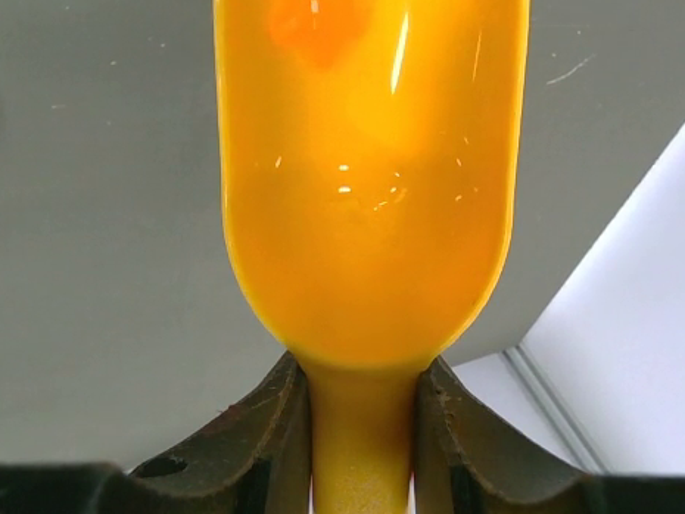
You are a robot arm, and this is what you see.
- Out of the spot at pixel <313, 153> and the spot at pixel <161, 413>, which one is the farther away? Tell me briefly.
- The spot at pixel <161, 413> is the more distant one.
- Distance of the scoop at pixel <370, 156> from camera < 75 mm? Write 1 for yes and 0 for no. Write unknown for anything that's not in the picture.
- 0
- How distant is the spot at pixel <601, 405> from the spot at pixel <25, 271>? Tell me briefly.
- 659 mm or so.
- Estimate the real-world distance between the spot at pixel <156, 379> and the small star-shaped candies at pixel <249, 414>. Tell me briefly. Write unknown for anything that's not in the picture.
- unknown
